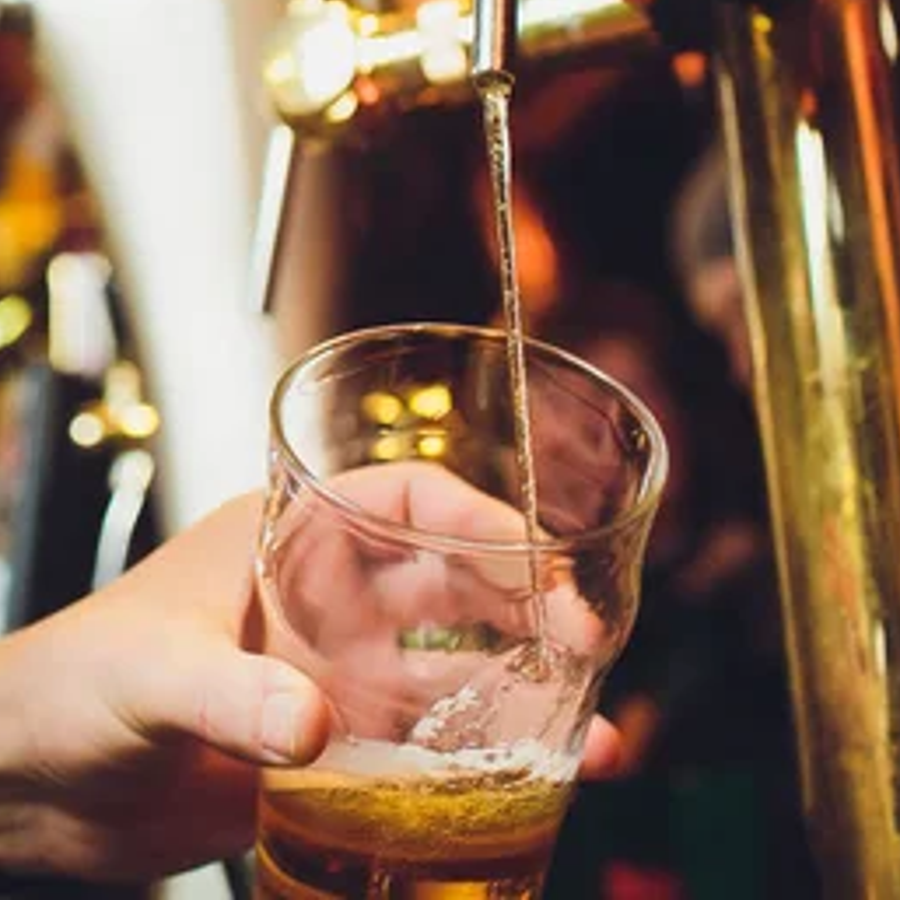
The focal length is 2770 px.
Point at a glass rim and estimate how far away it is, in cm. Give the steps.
Location: (471, 541)
Edge pixels: (271, 407), (663, 478)
Size in the image = √((663 − 271)² + (478 − 407)²) = 398 px
Actual size ≈ 9.6 cm
Distance = focal length × actual size / size in the image = 2770 × 9.6 / 398 = 66.8 cm
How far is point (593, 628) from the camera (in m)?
0.649
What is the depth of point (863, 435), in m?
0.734
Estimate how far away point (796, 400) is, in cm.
75.2
